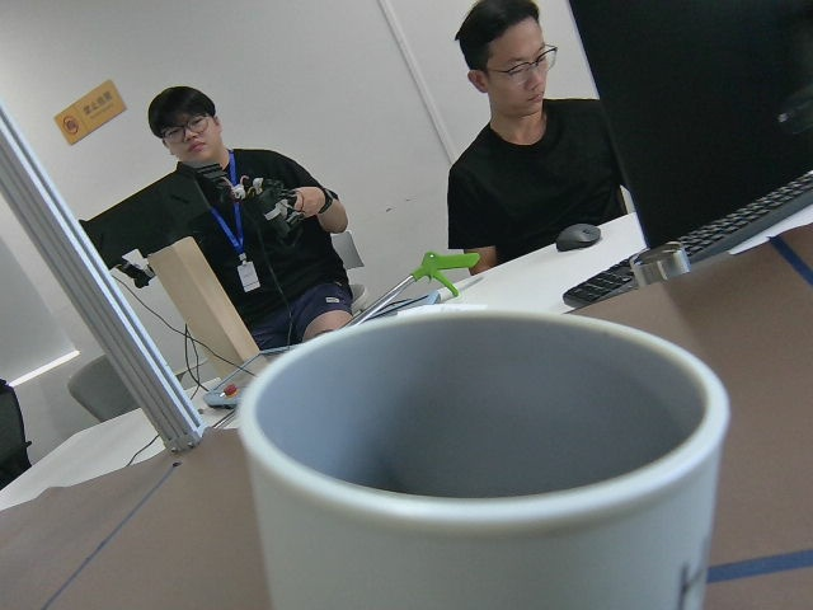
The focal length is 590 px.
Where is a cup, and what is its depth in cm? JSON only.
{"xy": [464, 460], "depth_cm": 15.6}
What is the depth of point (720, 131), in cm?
63.2
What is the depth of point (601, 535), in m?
0.082
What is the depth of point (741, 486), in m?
0.344
